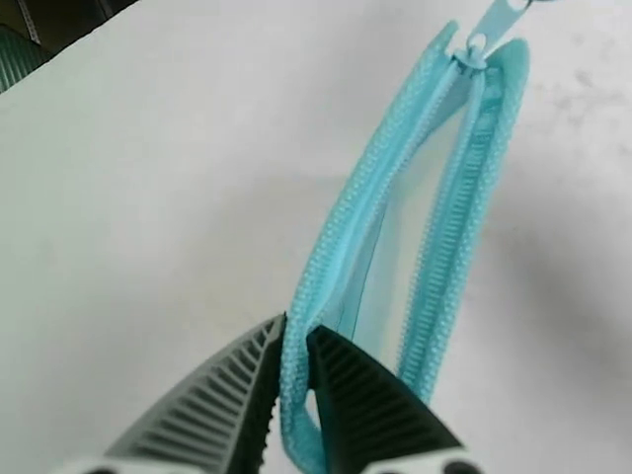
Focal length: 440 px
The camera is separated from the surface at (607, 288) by 27.5 centimetres.
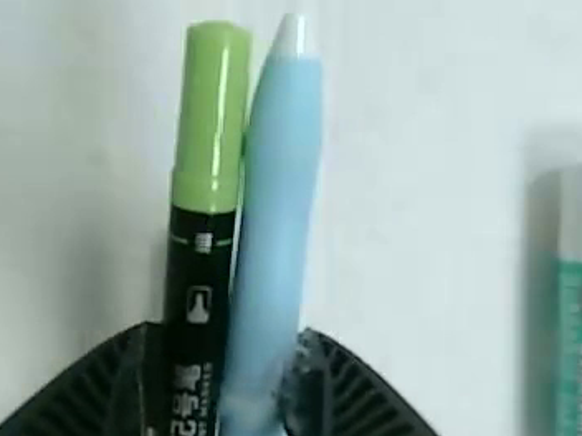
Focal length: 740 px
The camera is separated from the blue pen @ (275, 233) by 12.7 centimetres.
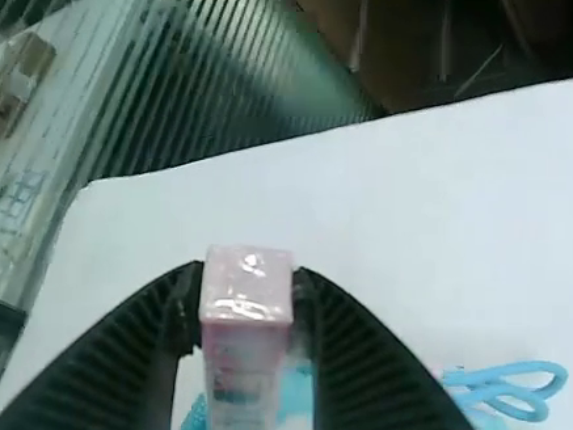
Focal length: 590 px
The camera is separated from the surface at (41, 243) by 75.5 centimetres.
